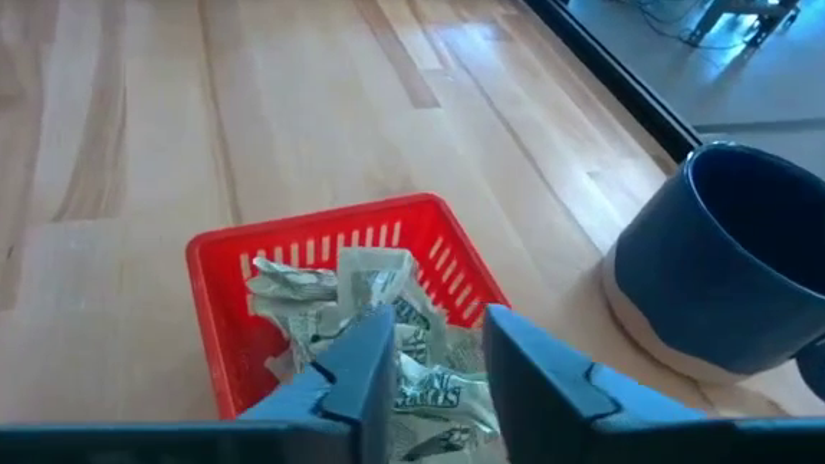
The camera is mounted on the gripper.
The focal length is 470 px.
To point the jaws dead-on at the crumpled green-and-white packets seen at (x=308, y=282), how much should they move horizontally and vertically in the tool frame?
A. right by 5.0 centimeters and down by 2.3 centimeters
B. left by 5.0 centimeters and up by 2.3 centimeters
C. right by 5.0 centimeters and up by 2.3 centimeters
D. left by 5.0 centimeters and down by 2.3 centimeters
D
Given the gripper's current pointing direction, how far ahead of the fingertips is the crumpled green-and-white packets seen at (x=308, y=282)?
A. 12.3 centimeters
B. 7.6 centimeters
B
